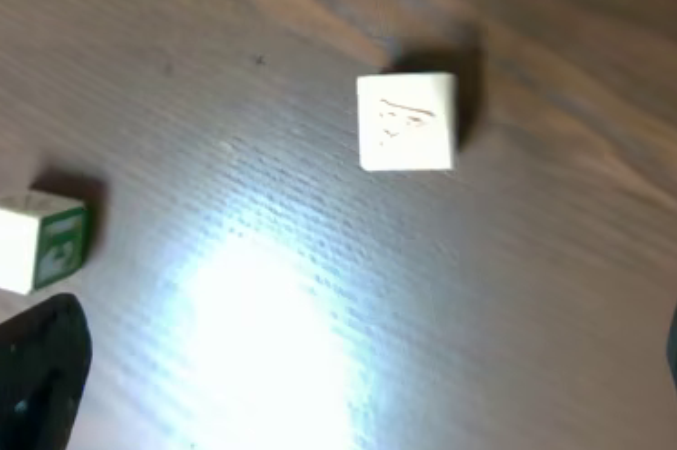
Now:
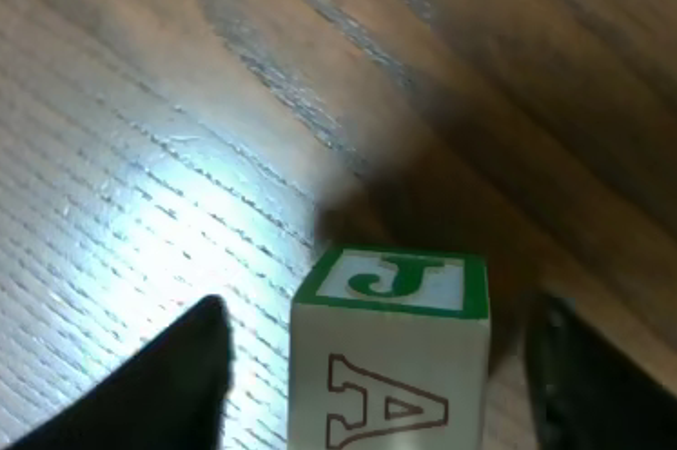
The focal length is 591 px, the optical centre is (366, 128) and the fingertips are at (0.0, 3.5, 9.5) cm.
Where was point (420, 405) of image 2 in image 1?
[421, 117]
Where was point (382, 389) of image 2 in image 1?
[403, 112]
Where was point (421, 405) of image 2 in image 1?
[422, 117]
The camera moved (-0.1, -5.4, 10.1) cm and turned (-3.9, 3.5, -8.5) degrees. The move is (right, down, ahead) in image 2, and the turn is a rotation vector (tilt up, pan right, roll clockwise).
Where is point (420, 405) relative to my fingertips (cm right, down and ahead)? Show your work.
In image 1: (421, 117)
Lens distortion: small
Without the rotation = (421, 117) rotated by (3.9, -3.5, 8.5) degrees = (389, 82)
Shift in y = 82 - 405 = -323 px
Pixels from centre = 82 - 128 = -46 px
Depth = (focal length * move down - pixels from centre * move ahead) / shift = (591 * (-5.4) - (-46) * 10.1) / (-323) = (-3191.4 - (-464.6)) / (-323) = -2726.8 / (-323) = 8.4 cm
Right of the camera = (x - centre x) * depth / focal length = (420 - 366) * 8.4 / 591 = 0.8 cm
Down from the camera = (y - centre y) * depth / focal length = (405 - 128) * 8.4 / 591 = 3.9 cm
From the fingertips = (right, down, depth) - fingertips = (0.8, 3.9, 8.4) - (0.0, 3.5, 9.5) = (0.8, 0.4, -1.1) cm
Would the fingertips close on that exact spot? yes
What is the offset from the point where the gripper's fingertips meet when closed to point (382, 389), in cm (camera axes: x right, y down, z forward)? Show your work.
In image 1: (403, 112)
Lens distortion: small
Without the rotation = (403, 112) rotated by (3.9, -3.5, 8.5) degrees = (372, 75)
Shift in y = 75 - 389 = -314 px
Pixels from centre = 75 - 128 = -53 px
Depth = (focal length * move down - pixels from centre * move ahead) / shift = (591 * (-5.4) - (-53) * 10.1) / (-314) = (-3191.4 - (-535.3)) / (-314) = -2656.1 / (-314) = 8.5 cm
Right of the camera = (x - centre x) * depth / focal length = (382 - 366) * 8.5 / 591 = 0.2 cm
Down from the camera = (y - centre y) * depth / focal length = (389 - 128) * 8.5 / 591 = 3.8 cm
From the fingertips = (right, down, depth) - fingertips = (0.2, 3.8, 8.5) - (0.0, 3.5, 9.5) = (0.2, 0.3, -1.0) cm
Would the fingertips close on that exact spot? yes
